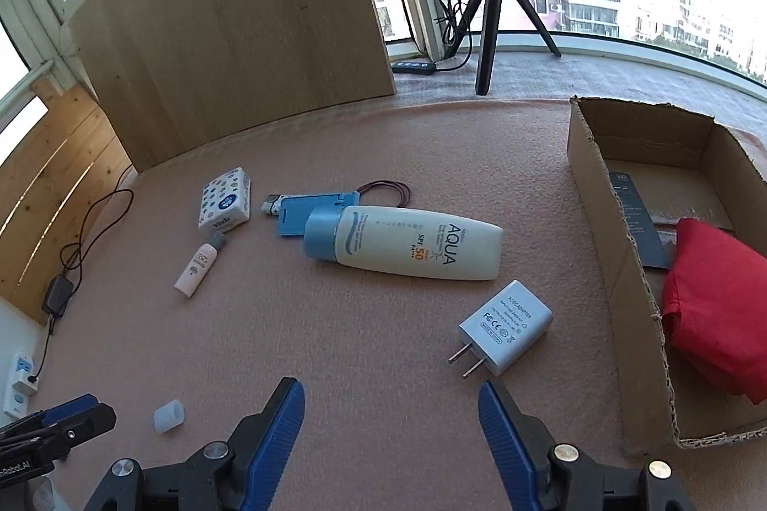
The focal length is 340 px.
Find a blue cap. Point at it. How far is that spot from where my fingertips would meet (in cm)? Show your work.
Where the fingertips would meet: pixel (392, 390), depth ≈ 12.9 cm
Blue cap: pixel (319, 240), depth ≈ 24.7 cm
Forward = object depth - fingertip depth = 24.7 - 12.9 = 11.8 cm
Right of the fingertips ≈ -5.3 cm
Down from the fingertips ≈ -7.8 cm
Distance = sqrt(forward^2 + right^2 + down^2) = sqrt(11.8^2 + (-5.3)^2 + (-7.8)^2) = 15.1 cm
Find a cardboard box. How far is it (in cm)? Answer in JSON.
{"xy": [668, 171], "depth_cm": 22.4}
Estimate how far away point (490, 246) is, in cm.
21.5
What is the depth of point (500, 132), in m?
0.30
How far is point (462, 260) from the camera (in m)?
0.22
